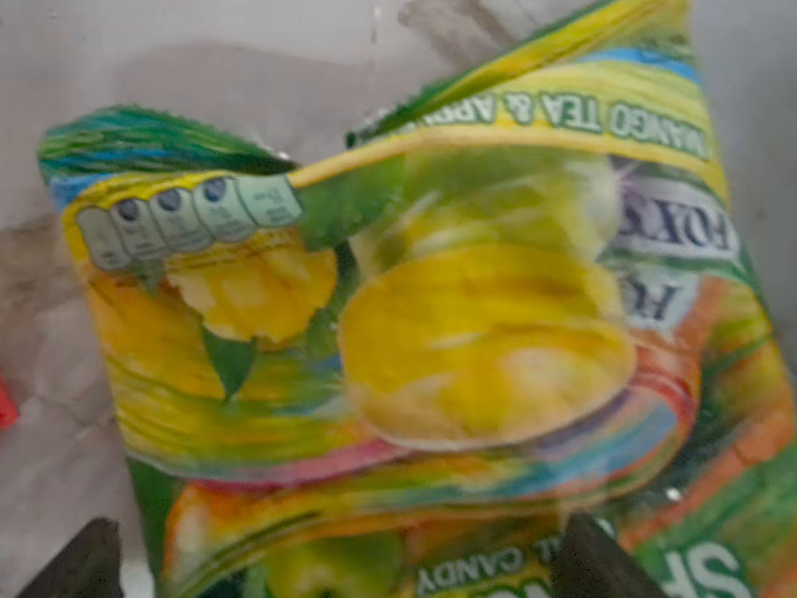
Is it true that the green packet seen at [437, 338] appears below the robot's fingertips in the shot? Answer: No.
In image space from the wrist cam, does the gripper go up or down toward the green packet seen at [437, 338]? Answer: Up, in the camera frame.
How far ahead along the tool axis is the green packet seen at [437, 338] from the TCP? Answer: Something like 0.5 in.
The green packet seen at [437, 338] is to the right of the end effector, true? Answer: yes
